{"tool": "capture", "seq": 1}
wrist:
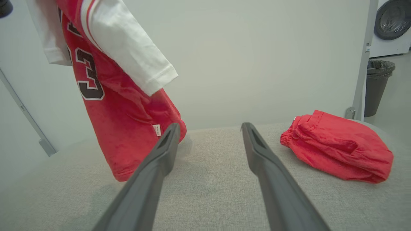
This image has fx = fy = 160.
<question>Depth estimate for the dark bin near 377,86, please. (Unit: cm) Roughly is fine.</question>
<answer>around 84 cm</answer>
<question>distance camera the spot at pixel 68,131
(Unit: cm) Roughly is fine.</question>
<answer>around 102 cm</answer>
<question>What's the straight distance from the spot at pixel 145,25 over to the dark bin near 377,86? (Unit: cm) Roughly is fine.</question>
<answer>around 124 cm</answer>
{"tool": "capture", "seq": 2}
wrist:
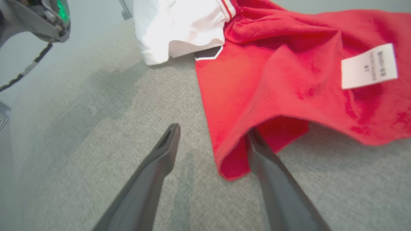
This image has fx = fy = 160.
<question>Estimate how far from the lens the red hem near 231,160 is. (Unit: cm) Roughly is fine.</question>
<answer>around 11 cm</answer>
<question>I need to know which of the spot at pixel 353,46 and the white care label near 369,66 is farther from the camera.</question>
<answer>the spot at pixel 353,46</answer>
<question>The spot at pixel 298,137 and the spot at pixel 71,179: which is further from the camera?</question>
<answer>the spot at pixel 71,179</answer>
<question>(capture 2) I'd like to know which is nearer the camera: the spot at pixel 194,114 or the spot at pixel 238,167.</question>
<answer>the spot at pixel 238,167</answer>
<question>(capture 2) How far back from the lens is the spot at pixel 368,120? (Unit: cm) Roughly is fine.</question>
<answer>around 10 cm</answer>
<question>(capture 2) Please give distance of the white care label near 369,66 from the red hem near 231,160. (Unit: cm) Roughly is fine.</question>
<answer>around 11 cm</answer>
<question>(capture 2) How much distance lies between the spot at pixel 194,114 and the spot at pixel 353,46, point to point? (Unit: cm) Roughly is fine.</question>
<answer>around 15 cm</answer>
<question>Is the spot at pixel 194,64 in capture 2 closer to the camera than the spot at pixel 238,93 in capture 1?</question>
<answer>yes</answer>
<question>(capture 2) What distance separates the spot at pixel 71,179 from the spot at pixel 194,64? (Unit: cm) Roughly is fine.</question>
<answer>around 17 cm</answer>
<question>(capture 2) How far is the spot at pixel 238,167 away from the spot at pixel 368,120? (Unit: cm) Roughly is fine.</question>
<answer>around 9 cm</answer>
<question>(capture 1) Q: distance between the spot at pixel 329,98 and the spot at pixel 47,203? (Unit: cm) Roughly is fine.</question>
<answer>around 95 cm</answer>
